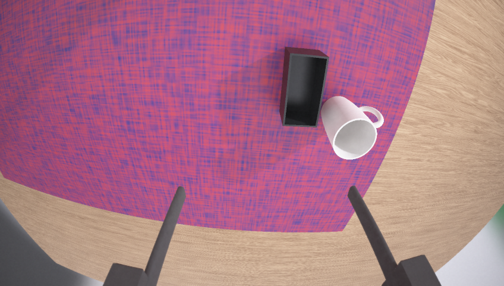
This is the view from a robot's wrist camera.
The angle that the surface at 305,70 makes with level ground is 0°.
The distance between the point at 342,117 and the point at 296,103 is 10 centimeters.
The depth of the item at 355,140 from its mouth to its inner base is 10 centimeters.
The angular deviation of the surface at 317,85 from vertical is 0°.
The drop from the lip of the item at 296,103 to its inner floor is 5 centimeters.
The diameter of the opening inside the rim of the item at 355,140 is 7 centimeters.
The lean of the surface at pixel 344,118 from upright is 0°.
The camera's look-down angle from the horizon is 56°.
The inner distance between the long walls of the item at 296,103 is 5 centimeters.
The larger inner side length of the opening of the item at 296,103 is 12 centimeters.
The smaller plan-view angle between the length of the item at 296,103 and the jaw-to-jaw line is 88°.
